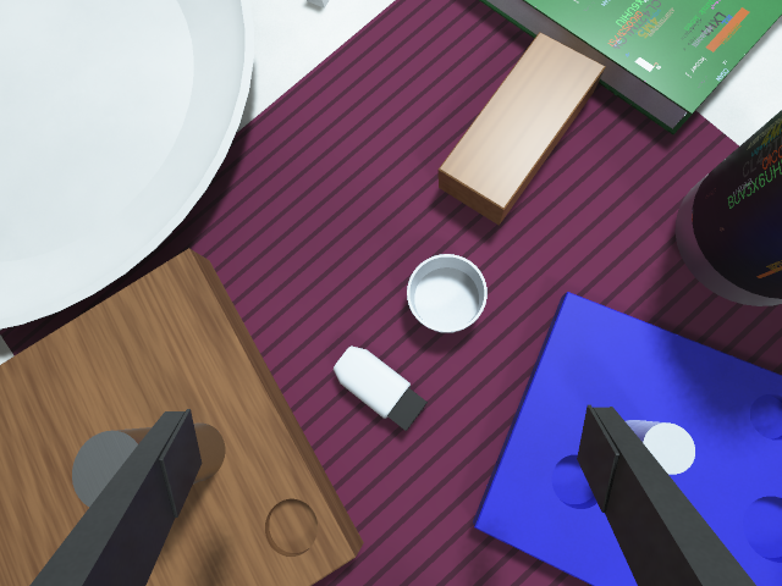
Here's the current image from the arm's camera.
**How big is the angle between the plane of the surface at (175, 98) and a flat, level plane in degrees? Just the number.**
0

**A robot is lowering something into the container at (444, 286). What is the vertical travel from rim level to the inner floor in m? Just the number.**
0.012

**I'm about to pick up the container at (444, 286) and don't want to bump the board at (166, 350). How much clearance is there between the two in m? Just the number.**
0.064

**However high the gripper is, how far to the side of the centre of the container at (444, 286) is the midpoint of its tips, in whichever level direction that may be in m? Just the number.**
0.052

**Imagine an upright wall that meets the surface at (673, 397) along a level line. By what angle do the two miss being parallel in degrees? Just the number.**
90

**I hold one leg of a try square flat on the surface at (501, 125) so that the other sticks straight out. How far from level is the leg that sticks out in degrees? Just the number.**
90

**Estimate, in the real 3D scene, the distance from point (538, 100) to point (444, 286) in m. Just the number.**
0.086

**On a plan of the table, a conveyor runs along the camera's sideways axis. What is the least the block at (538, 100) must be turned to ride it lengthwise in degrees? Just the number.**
54

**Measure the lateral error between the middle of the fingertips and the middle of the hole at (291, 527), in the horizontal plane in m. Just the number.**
0.057

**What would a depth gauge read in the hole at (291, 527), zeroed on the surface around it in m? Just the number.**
0.005

